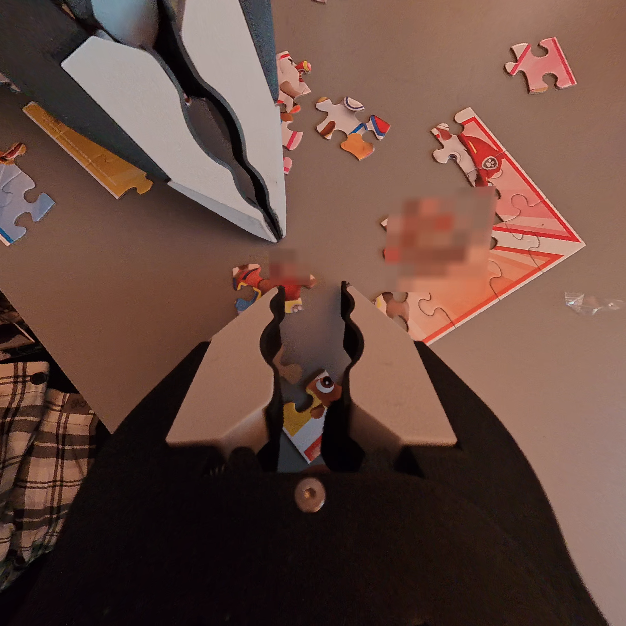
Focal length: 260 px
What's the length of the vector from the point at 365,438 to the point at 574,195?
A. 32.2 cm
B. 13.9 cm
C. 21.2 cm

C. 21.2 cm

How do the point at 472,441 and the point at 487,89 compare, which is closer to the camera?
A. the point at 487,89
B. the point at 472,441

B. the point at 472,441

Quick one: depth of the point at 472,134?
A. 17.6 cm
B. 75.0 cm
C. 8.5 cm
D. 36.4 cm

A. 17.6 cm

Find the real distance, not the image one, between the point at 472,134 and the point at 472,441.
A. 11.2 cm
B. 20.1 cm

B. 20.1 cm

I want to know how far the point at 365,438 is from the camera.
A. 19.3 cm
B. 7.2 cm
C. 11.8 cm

B. 7.2 cm

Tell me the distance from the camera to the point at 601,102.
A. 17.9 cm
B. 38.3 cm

A. 17.9 cm

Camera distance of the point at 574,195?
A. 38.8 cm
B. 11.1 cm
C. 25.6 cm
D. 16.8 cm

D. 16.8 cm

